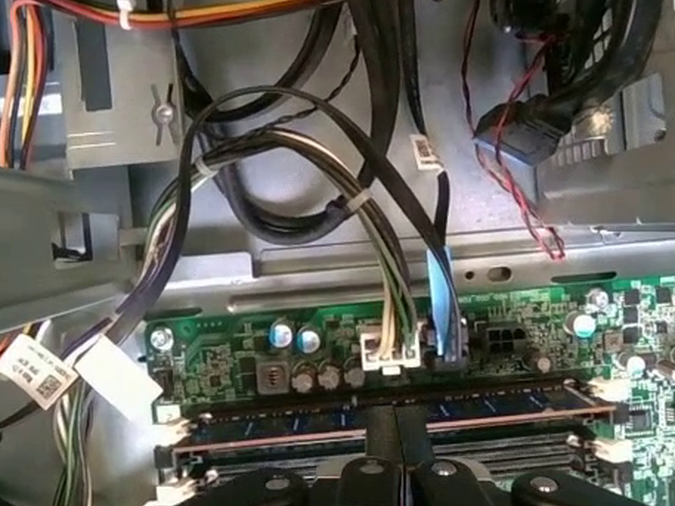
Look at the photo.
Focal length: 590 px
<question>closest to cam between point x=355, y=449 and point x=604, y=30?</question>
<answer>point x=604, y=30</answer>
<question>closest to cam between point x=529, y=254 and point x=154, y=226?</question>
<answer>point x=154, y=226</answer>
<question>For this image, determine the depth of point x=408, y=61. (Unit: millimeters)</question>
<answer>212</answer>
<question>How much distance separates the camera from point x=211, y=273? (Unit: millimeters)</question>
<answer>214</answer>
